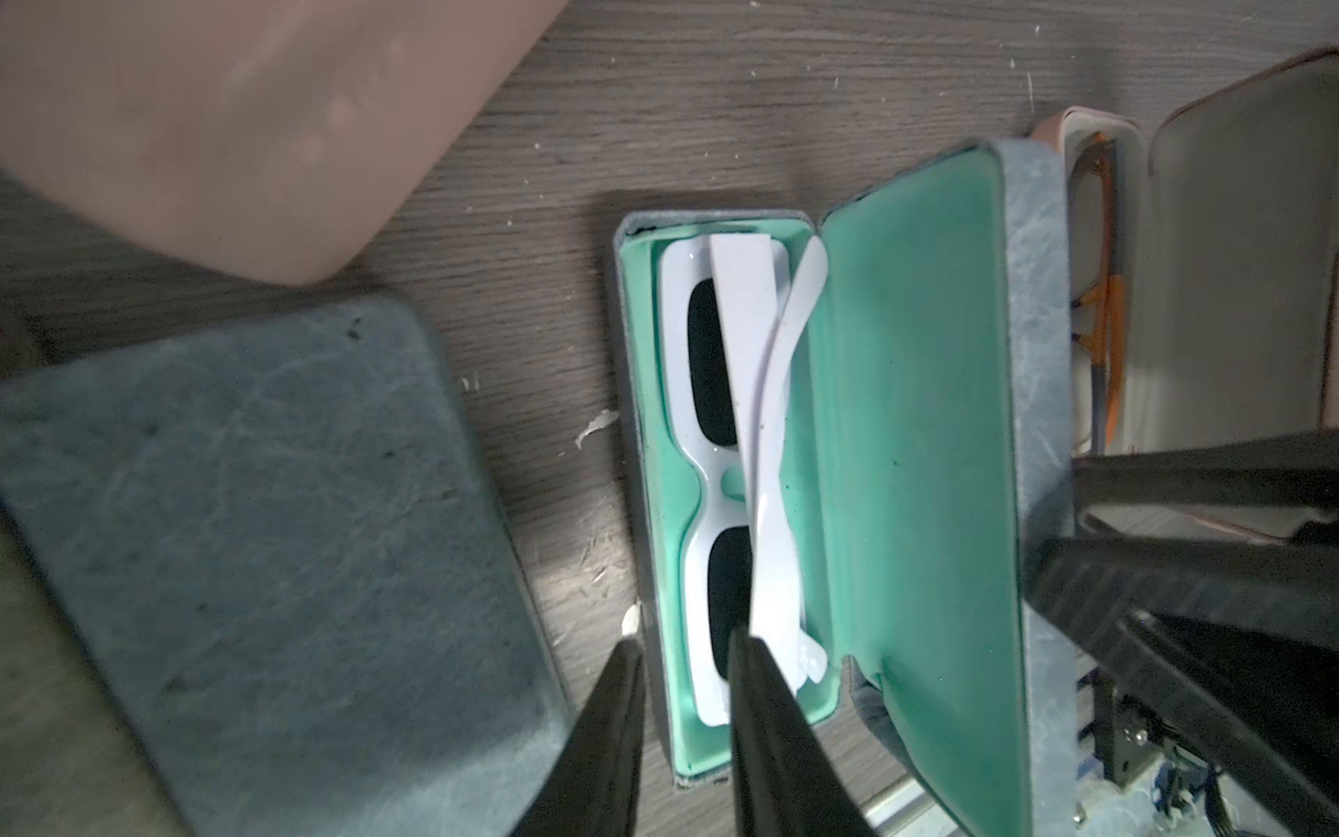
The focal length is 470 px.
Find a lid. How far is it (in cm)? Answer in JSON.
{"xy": [941, 315], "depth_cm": 9.7}
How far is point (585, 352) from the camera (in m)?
0.136
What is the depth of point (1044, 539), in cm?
9.2
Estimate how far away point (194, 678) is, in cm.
7.9
